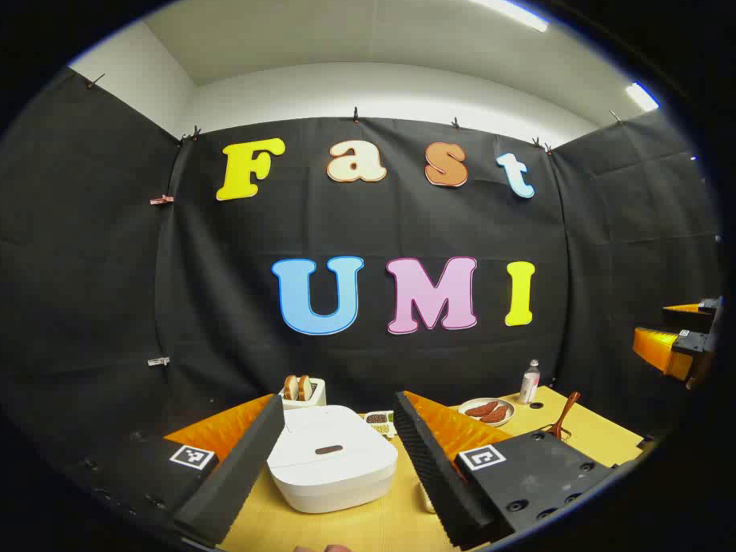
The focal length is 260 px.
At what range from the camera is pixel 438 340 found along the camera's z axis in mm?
883

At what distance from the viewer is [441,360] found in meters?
0.876

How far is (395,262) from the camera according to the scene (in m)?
0.900

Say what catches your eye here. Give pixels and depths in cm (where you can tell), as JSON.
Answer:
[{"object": "spoon", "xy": [557, 425]}, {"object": "white rice cooker", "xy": [332, 459]}, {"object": "small dish", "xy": [379, 422], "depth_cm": 70.9}]

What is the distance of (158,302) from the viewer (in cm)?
72.9

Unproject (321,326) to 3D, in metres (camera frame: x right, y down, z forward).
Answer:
(-0.159, 0.200, 0.862)

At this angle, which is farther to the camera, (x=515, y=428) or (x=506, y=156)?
(x=506, y=156)

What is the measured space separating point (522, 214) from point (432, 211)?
0.402 meters

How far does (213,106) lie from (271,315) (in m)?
1.286

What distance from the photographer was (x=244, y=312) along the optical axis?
83.2 centimetres

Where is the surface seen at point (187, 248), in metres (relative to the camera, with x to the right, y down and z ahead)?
(-0.696, -0.130, 0.808)

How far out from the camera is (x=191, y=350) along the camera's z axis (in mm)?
775

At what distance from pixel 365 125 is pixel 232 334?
1128mm

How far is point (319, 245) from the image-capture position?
2.911ft

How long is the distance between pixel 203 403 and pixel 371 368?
2.335 ft

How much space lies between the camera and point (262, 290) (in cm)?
84.9

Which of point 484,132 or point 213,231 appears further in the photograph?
point 484,132

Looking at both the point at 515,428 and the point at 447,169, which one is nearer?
the point at 515,428
